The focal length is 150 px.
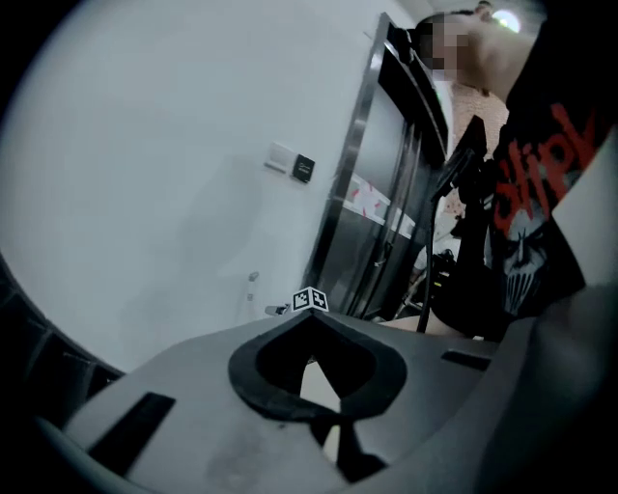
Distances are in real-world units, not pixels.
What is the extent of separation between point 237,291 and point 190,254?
0.756ft

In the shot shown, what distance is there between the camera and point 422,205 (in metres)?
2.073

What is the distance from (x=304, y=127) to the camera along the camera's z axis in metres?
0.479

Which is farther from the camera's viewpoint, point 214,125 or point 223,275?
point 223,275

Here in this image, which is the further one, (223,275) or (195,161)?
(223,275)

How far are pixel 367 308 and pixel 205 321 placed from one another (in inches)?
69.31

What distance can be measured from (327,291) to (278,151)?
1.081m

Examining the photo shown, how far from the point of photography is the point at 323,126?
515 millimetres

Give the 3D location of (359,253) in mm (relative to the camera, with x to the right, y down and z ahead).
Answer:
(466, 65, 1316)

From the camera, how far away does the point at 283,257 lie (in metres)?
0.615

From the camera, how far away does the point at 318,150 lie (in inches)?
21.43

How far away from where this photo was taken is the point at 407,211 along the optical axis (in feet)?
5.700

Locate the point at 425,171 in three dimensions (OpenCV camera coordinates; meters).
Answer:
(1.825, -1.189, 1.797)

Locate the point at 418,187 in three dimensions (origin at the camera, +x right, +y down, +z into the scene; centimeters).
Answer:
(158.5, -85.7, 175.3)

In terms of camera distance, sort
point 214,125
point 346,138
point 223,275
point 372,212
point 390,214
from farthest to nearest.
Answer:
1. point 390,214
2. point 372,212
3. point 346,138
4. point 223,275
5. point 214,125

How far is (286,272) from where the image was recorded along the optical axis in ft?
2.123

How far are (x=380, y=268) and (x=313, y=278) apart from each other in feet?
3.939

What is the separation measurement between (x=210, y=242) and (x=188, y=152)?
29.3 centimetres

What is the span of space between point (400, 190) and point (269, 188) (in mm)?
1462

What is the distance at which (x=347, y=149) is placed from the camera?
1.909ft

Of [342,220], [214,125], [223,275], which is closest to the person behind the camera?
[214,125]

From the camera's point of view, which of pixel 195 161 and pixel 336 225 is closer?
pixel 195 161

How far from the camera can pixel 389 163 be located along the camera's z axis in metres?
1.175
